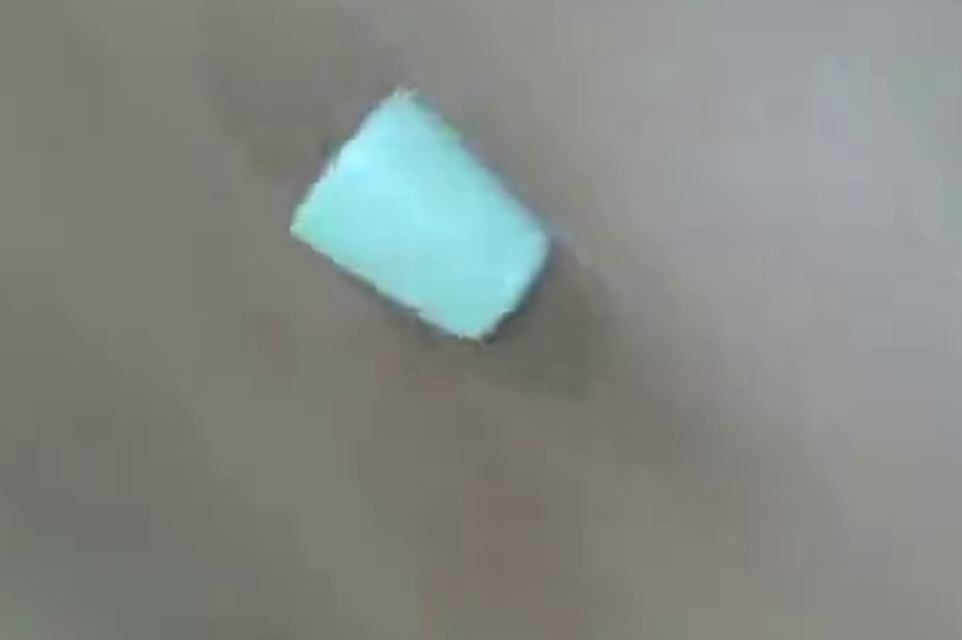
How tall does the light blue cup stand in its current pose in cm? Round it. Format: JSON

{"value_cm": 7}

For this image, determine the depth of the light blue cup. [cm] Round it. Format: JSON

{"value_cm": 39}

